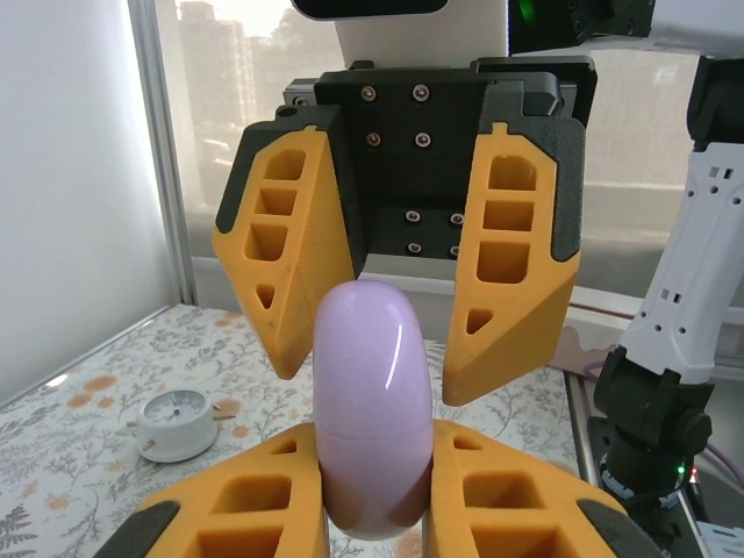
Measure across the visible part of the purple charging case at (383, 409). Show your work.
True size ≈ 2.0 cm
Edge pixels: (313, 409), (433, 409)
Size in the image = 433 − 313 = 120 px
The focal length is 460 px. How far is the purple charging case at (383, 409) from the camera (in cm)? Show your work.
Distance = focal length × true size ÷ size in the image = 460 × 2.0 ÷ 120 = 7.7 cm
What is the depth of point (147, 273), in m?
0.891
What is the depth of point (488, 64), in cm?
13.7
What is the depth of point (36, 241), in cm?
67.7
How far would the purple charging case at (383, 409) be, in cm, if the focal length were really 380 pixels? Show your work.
Distance = focal length × true size ÷ size in the image = 380 × 2.0 ÷ 120 = 6.3 cm
